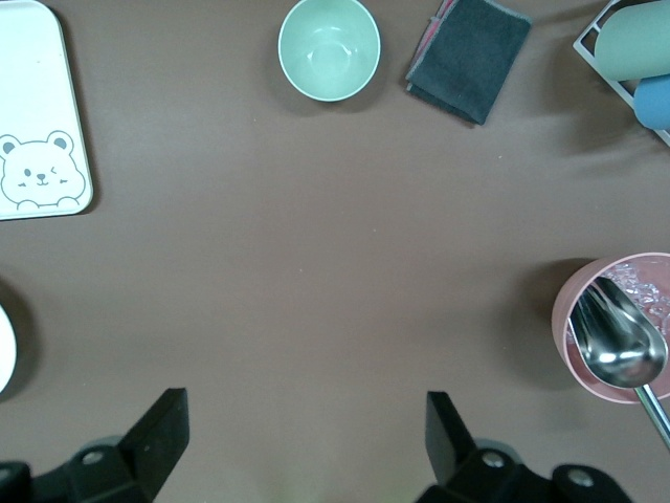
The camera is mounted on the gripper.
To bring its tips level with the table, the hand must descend 41 centimetres.
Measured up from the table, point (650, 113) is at 7 centimetres.
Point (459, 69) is 2 centimetres above the table.
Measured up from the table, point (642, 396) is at 10 centimetres.
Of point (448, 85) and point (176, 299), point (448, 85) is higher.
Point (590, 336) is 7 centimetres above the table.
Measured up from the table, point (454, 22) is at 2 centimetres.
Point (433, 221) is 0 centimetres above the table.
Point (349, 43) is 2 centimetres above the table.
